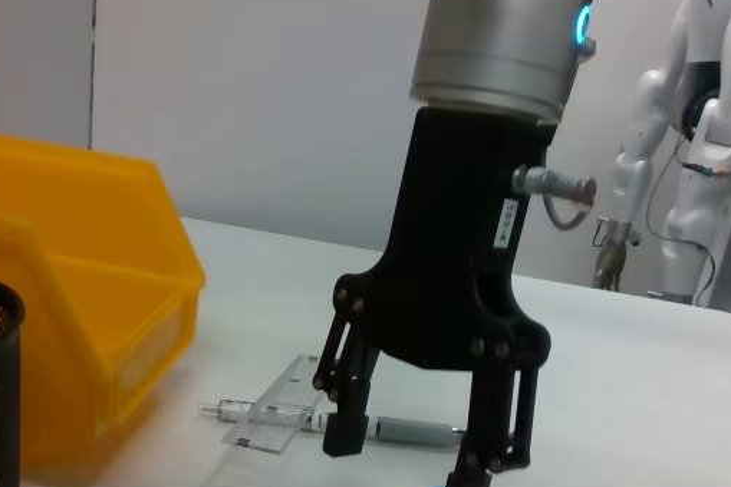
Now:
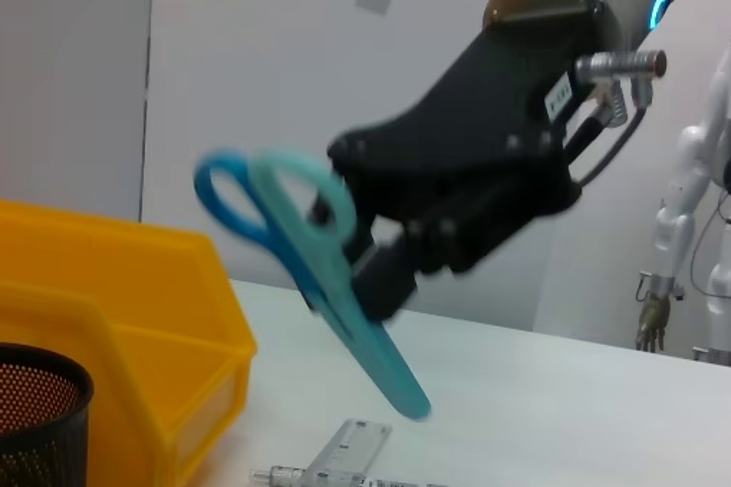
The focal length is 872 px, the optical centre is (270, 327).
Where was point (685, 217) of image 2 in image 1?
[643, 162]
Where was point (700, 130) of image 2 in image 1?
[659, 74]
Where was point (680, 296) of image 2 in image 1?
[636, 241]
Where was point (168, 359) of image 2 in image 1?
[114, 291]
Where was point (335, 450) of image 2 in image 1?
[285, 384]
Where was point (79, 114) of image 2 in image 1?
[22, 37]
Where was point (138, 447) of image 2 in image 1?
[78, 377]
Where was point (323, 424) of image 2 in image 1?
[275, 359]
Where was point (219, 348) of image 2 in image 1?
[166, 280]
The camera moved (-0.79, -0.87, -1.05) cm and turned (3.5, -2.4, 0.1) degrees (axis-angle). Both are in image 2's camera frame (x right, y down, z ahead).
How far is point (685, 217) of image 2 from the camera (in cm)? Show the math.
Match in image 1: (643, 162)
Lens distortion: small
Corrected for the turn = (643, 162) rotated by (-3.5, 2.4, -0.1) degrees = (683, 213)
Disparity in y = 213 - 217 = -4 px, too small to triangulate
Depth ≈ 218.0 cm
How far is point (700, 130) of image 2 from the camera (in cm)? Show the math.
Match in image 1: (659, 74)
Lens distortion: small
Corrected for the turn = (659, 74) rotated by (-3.5, 2.4, -0.1) degrees = (697, 126)
Disparity in y = 126 - 130 = -4 px, too small to triangulate
Depth ≈ 211.6 cm
